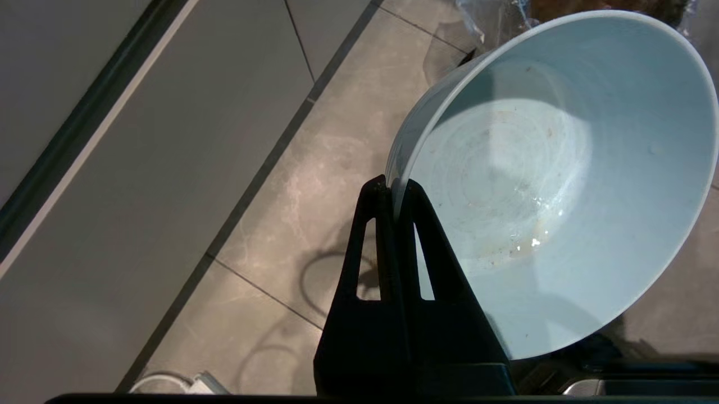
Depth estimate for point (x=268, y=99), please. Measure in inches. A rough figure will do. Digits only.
19
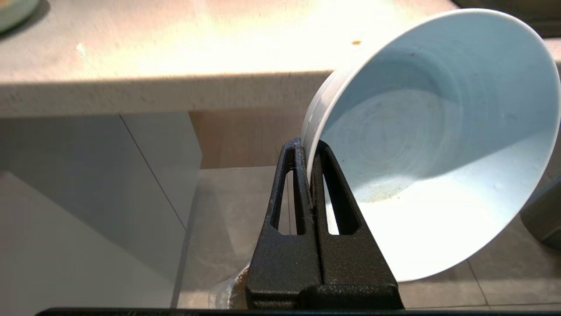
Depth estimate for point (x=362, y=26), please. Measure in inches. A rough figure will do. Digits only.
12
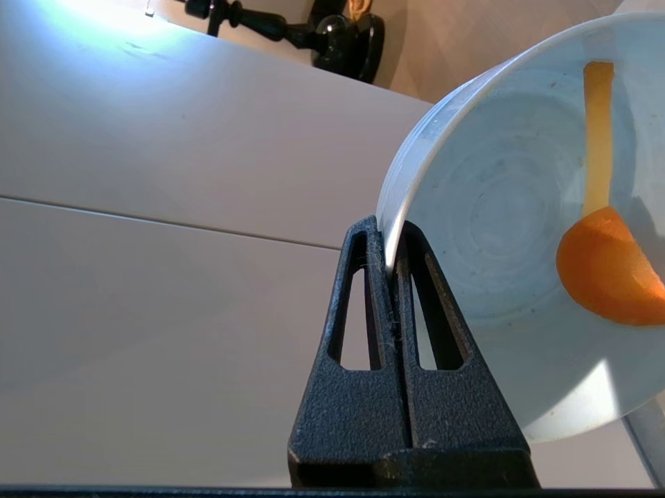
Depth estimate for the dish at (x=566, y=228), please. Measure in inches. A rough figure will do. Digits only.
7
